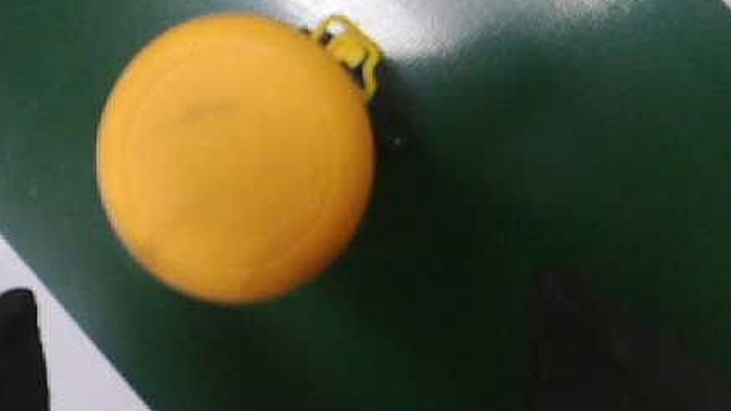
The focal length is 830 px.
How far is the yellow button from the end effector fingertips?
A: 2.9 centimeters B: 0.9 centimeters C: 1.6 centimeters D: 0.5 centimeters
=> A
